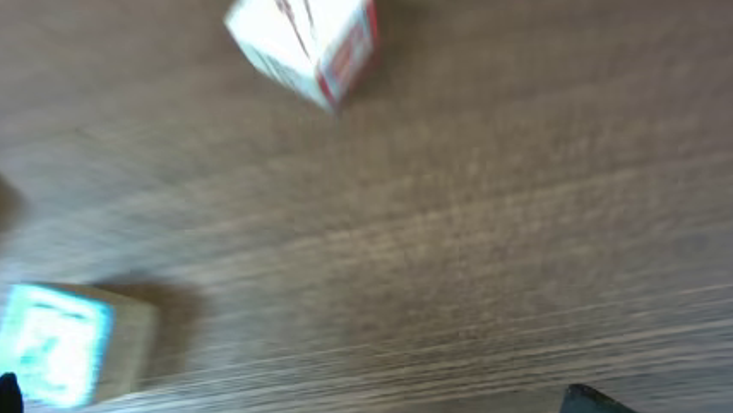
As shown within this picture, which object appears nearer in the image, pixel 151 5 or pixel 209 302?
pixel 209 302

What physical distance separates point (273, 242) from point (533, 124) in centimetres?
8.8

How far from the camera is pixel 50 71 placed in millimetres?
195

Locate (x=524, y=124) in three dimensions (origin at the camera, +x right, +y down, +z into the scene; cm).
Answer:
(4.7, -2.5, 17.6)

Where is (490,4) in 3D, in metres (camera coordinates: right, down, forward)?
(0.039, -0.065, 0.184)

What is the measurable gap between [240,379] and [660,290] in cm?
12.3

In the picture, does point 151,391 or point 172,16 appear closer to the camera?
point 151,391

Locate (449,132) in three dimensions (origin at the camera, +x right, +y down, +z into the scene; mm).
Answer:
(25, -23, 178)

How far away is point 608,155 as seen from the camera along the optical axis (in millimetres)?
172

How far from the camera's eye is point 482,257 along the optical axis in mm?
170

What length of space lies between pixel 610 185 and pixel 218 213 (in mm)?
119

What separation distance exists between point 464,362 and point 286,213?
0.070 m

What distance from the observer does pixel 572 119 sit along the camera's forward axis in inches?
6.90

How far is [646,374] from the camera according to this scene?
0.161 metres

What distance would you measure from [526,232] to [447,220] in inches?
0.89

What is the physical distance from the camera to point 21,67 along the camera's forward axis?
0.644ft

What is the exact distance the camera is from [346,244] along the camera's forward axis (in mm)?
174

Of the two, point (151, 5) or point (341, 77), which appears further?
point (151, 5)

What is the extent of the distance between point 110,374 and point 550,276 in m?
0.131

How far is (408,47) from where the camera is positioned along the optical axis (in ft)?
0.603

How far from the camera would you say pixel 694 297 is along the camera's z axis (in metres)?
0.164
